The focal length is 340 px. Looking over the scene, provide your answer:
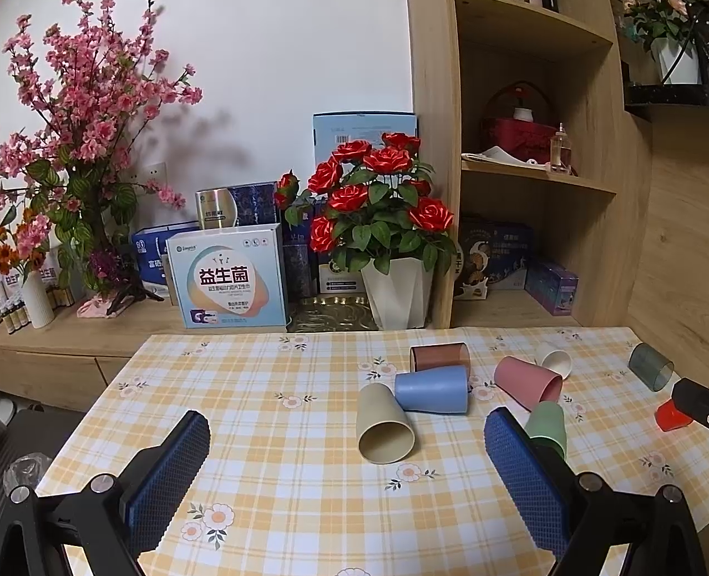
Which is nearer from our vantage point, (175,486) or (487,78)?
(175,486)

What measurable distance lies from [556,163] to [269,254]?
0.724m

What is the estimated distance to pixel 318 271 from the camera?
37.98 inches

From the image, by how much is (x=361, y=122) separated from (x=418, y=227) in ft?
1.385

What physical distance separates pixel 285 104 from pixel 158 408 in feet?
2.782

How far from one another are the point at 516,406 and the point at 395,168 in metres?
0.435

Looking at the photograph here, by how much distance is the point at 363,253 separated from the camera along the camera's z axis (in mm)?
670

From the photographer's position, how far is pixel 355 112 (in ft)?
2.686

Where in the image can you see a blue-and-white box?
(228, 283)

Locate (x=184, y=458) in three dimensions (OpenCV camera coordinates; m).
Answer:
(-0.051, 0.050, 0.084)

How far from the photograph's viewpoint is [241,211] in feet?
2.692

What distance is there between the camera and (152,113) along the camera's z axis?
73.6cm

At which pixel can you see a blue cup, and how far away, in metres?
(431,390), 0.463 metres

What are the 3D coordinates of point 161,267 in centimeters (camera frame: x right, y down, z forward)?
(-60.4, -7.5, 95.3)

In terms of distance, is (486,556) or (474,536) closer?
(486,556)

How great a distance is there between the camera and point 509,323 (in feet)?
2.637

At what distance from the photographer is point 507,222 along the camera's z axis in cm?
95.9

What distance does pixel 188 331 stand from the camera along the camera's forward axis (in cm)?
80.3

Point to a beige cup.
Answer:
[384, 430]

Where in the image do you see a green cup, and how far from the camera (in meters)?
(547,426), 0.352 meters

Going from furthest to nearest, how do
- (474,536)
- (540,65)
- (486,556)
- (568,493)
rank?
(540,65), (474,536), (486,556), (568,493)
